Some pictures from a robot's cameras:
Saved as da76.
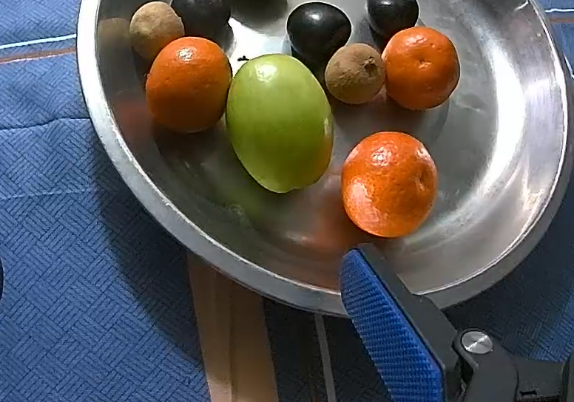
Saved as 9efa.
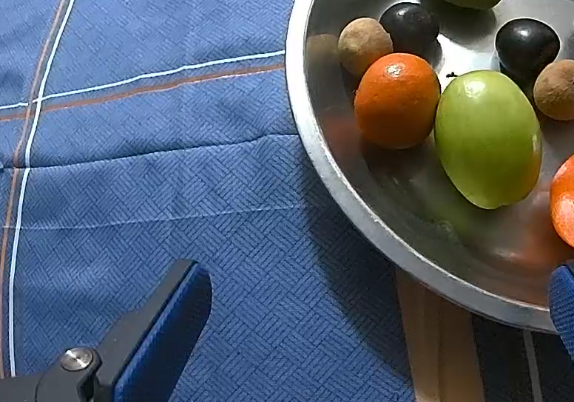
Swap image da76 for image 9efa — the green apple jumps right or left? right
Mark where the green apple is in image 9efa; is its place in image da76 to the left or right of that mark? left
